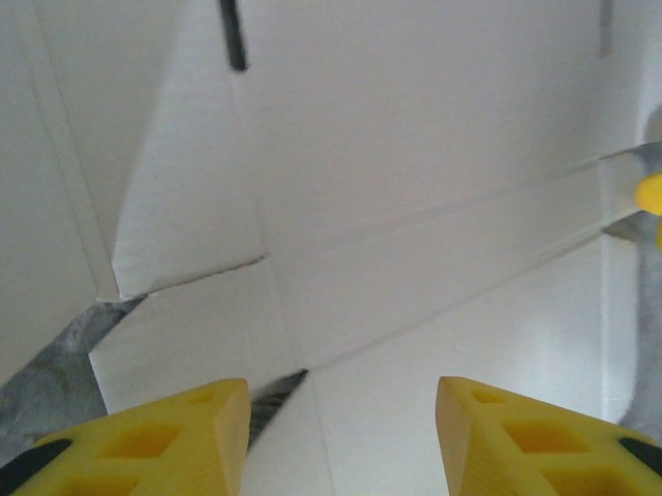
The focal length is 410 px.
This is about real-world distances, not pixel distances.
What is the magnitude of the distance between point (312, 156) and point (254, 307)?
1.92 inches

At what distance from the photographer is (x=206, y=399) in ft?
0.261

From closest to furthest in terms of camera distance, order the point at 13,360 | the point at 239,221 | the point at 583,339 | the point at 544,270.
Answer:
1. the point at 13,360
2. the point at 239,221
3. the point at 544,270
4. the point at 583,339

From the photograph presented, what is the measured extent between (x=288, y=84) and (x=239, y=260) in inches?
2.10

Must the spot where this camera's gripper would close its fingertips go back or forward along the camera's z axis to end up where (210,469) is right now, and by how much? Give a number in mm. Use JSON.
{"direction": "back", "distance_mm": 24}

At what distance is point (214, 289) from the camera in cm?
11.3

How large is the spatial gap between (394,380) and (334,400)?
27mm

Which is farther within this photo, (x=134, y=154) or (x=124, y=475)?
(x=134, y=154)

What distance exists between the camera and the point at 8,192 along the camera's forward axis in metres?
0.086

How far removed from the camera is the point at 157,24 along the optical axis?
0.322ft

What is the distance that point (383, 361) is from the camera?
0.149 meters

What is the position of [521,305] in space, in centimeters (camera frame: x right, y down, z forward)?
(8.8, 2.7, 19.2)

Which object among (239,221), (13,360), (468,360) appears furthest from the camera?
(468,360)

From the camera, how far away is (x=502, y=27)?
165 mm

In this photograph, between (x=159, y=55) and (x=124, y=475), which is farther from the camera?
(x=159, y=55)

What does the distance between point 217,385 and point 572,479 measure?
6.5cm

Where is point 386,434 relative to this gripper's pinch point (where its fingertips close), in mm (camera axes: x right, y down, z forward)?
(18, 36, 61)

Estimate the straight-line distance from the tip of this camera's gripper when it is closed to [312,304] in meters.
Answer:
0.042

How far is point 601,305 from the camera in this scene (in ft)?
0.776

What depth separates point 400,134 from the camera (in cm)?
14.2

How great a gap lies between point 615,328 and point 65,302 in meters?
0.286

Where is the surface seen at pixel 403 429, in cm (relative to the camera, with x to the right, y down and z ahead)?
(2.7, 7.1, 15.8)

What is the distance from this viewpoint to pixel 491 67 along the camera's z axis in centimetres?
16.4

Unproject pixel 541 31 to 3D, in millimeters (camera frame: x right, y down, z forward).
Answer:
(92, -97, 180)

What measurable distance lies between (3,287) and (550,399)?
23.9cm

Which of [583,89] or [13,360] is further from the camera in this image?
[583,89]

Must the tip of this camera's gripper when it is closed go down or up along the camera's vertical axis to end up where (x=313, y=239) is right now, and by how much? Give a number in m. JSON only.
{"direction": "up", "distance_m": 0.038}
